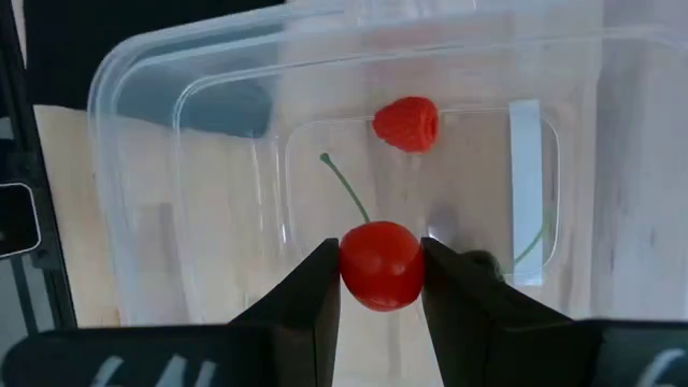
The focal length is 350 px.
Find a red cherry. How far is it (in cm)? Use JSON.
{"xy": [381, 257], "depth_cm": 9.2}
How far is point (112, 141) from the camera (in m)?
0.106
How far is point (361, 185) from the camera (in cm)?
17.5
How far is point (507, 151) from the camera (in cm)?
15.5
